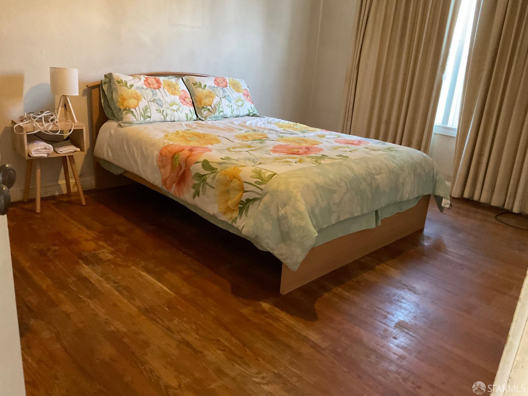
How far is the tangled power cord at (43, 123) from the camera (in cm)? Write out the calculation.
Edge pixels: (13, 121), (73, 126)
True size ≈ 40.1 cm
Size in the image = sqrt((73 - 13)^2 + (126 - 121)^2) = 60 px
Focal length ≈ 440 px
Distance from the camera = focal length * true size / size in the image = 440 * 40.1 / 60 = 294.1 cm
